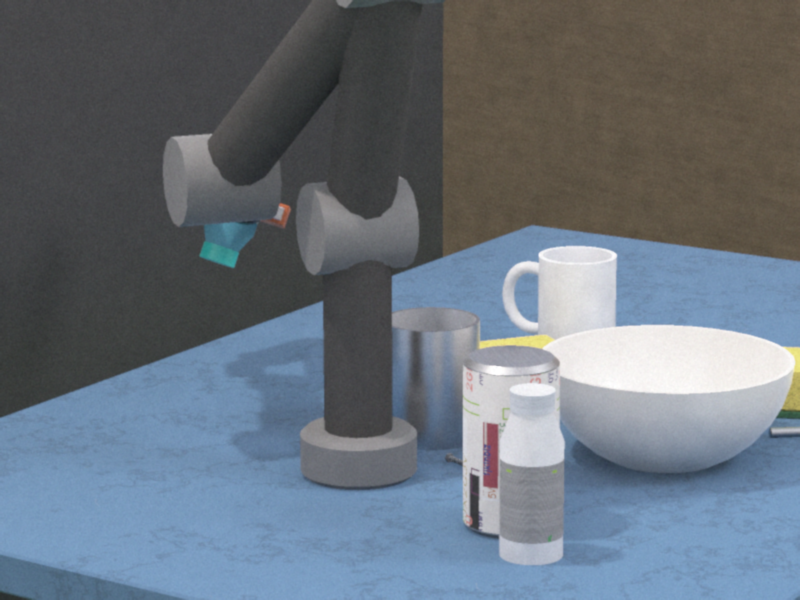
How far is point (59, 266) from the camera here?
2333 mm

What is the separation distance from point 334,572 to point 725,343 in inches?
17.47

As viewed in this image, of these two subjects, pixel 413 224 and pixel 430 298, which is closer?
pixel 413 224

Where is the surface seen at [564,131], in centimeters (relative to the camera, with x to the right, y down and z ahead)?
(35.8, -36.6, 581.6)

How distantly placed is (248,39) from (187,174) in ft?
2.032

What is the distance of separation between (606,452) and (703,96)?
11.755 feet

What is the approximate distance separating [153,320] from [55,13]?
322 mm

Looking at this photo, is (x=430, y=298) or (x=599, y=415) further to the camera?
(x=430, y=298)

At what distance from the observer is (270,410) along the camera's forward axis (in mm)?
2131

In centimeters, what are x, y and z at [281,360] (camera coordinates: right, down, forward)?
(-10.1, 5.1, 227.6)

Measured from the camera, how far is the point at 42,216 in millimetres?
2305

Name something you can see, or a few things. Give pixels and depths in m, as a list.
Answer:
- mug (432, 371): 2.012 m

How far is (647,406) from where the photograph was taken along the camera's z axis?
1907mm

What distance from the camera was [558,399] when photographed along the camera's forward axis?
1826 mm

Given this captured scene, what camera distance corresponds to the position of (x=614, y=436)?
1934mm

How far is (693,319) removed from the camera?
2404mm

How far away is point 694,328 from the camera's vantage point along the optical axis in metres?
2.076

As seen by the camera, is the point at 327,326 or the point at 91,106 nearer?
the point at 327,326
